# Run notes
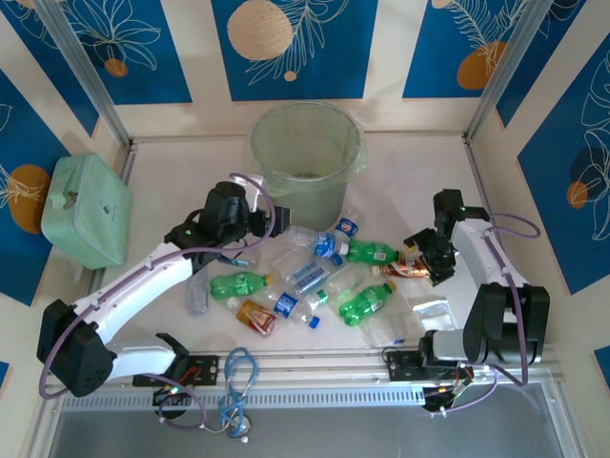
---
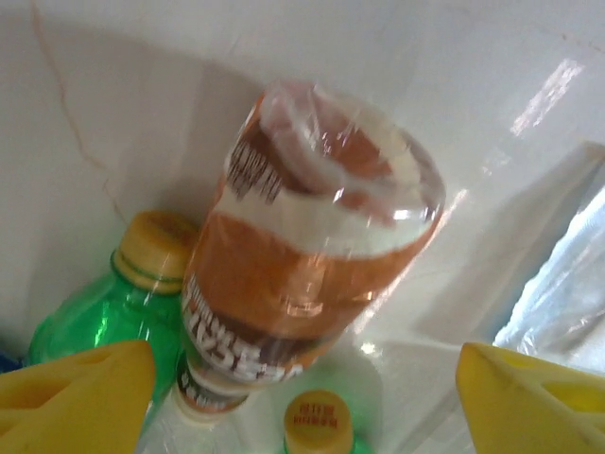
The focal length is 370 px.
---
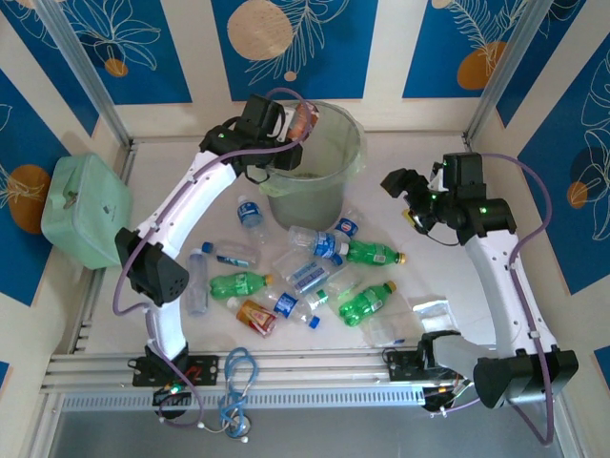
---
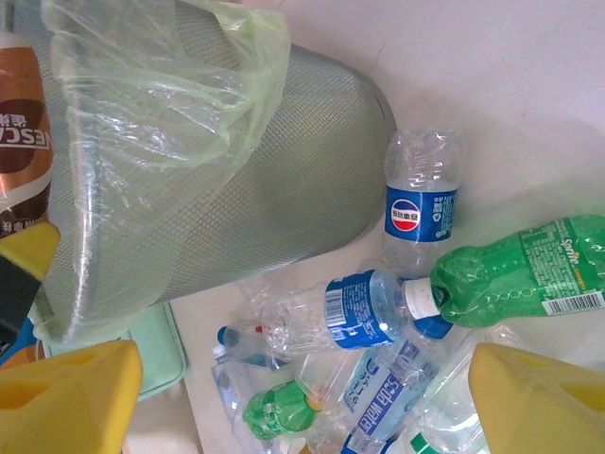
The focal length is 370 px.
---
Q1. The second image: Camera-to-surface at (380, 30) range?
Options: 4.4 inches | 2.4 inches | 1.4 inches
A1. 4.4 inches

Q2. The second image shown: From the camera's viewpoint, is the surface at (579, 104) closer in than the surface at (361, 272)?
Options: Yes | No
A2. No

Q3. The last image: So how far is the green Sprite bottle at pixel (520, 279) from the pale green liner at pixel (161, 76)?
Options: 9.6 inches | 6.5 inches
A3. 9.6 inches

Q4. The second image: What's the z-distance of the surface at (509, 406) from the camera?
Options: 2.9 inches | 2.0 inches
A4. 2.9 inches

